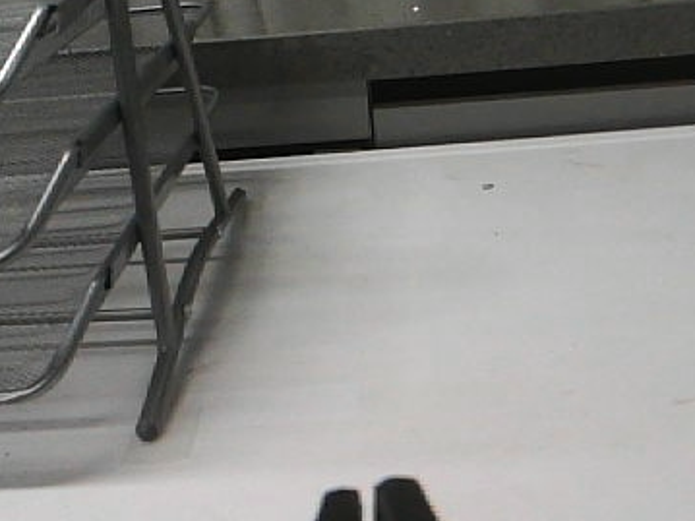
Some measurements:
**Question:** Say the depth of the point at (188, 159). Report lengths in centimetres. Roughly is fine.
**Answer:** roughly 59 centimetres

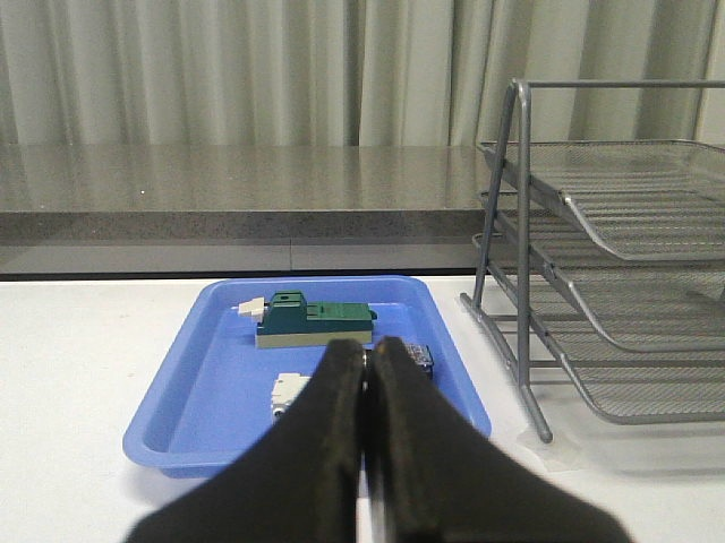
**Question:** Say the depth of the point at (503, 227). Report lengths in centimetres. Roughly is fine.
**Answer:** roughly 55 centimetres

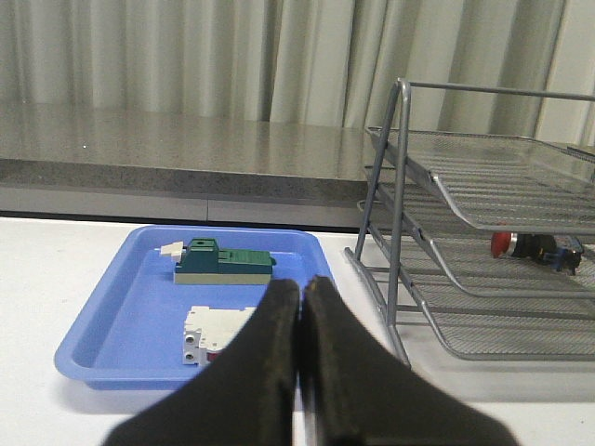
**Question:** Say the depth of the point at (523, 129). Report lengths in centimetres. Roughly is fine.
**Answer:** roughly 136 centimetres

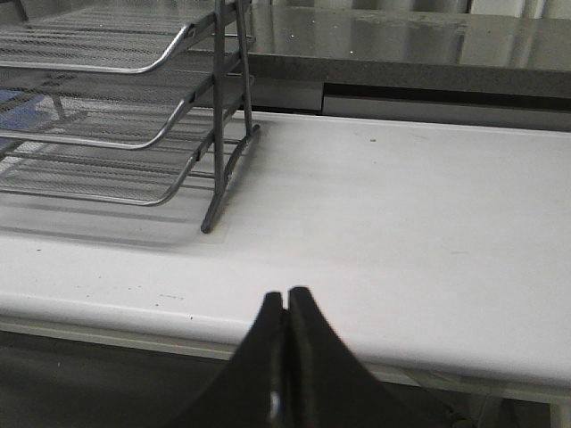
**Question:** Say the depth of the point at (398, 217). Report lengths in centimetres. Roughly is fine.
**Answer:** roughly 48 centimetres

